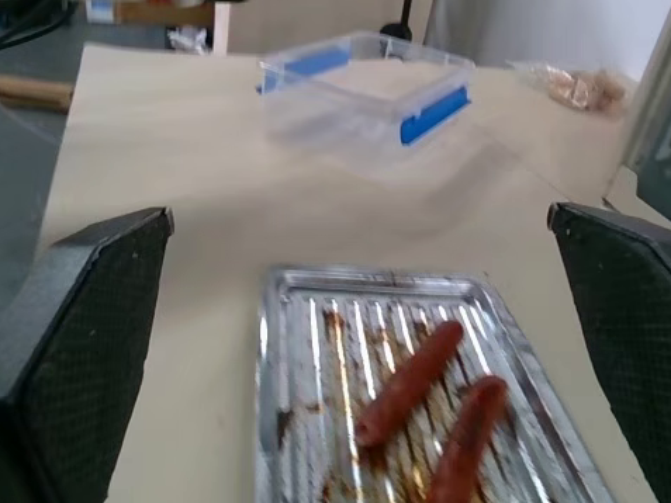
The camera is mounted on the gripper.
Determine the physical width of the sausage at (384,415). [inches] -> 0.7 in
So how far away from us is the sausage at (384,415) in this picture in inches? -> 9.2 in
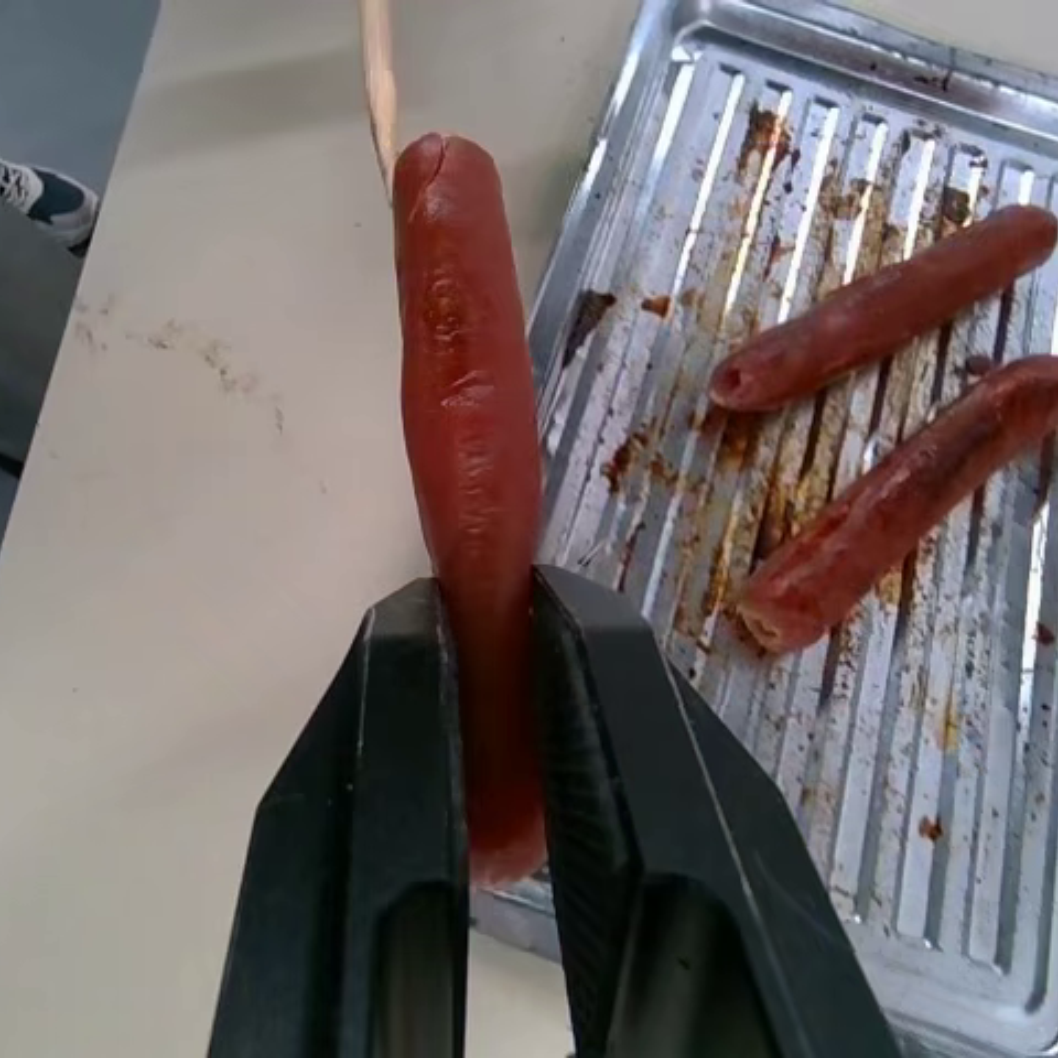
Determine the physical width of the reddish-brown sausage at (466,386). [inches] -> 0.5 in
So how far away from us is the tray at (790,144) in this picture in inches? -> 8.4 in
